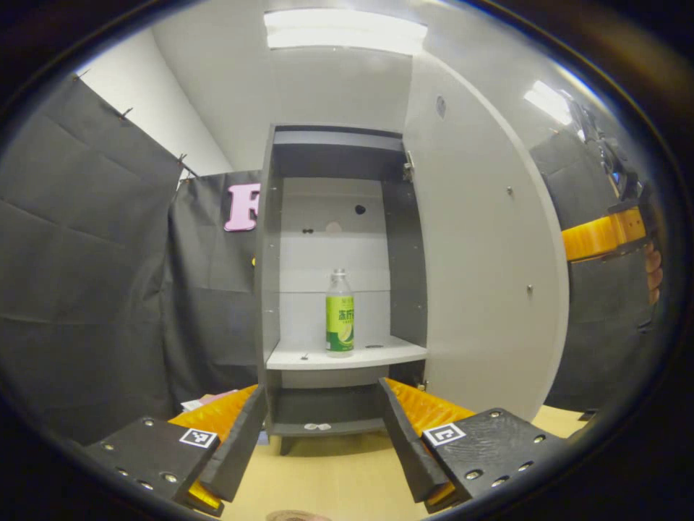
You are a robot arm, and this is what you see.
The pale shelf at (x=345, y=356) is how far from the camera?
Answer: ~18.6 in
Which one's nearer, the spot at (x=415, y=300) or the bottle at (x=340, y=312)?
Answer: the bottle at (x=340, y=312)
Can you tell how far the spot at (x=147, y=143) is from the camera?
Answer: ~29.5 in
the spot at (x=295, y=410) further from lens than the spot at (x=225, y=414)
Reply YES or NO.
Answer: YES
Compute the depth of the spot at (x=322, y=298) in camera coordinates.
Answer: ~28.5 in
